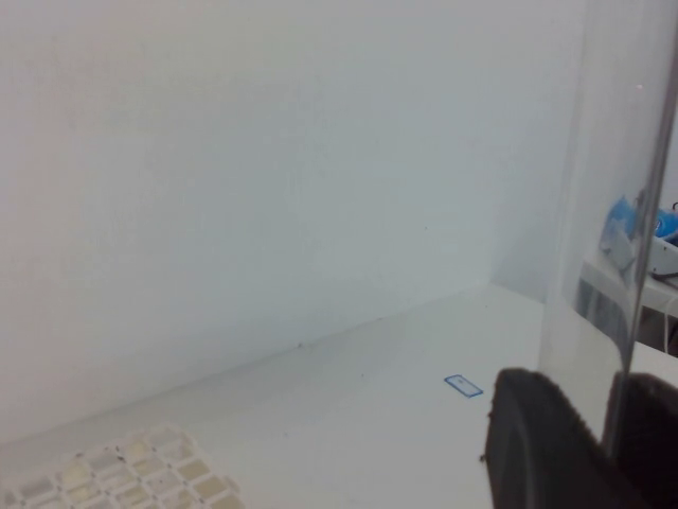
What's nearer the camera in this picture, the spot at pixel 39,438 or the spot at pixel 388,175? The spot at pixel 39,438
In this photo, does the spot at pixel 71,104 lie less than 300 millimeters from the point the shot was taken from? No
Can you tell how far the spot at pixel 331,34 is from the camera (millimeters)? Approximately 601 millimeters
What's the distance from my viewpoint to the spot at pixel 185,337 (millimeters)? Approximately 600 millimeters
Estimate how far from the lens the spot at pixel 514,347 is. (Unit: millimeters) Approximately 777 millimeters
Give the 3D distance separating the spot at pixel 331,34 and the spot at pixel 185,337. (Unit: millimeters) Approximately 314 millimeters
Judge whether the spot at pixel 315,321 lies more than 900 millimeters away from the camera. No
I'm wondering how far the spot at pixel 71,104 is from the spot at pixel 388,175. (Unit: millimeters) Approximately 335 millimeters
